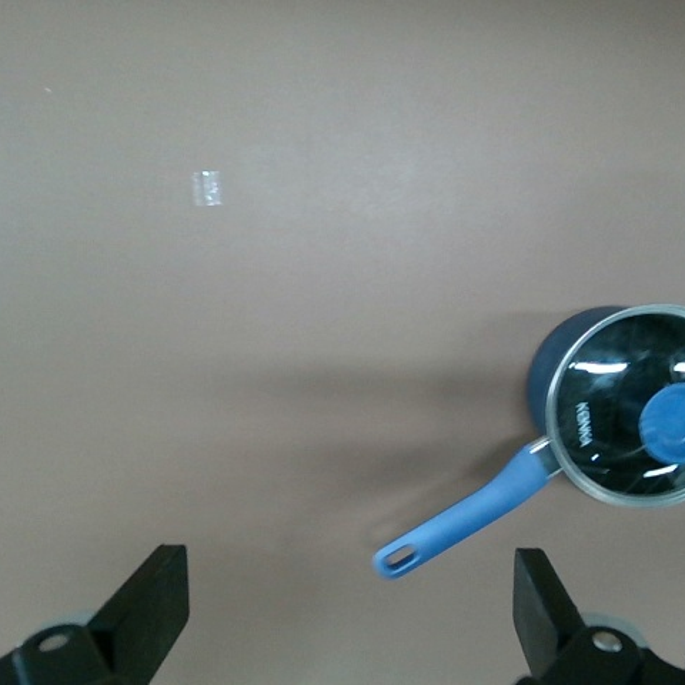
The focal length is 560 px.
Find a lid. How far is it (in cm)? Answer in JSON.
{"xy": [651, 396], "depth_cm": 44.1}
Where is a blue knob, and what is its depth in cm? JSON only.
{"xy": [677, 424], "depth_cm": 41.0}
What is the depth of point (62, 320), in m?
0.51
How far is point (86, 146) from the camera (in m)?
0.49
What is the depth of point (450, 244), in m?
0.51
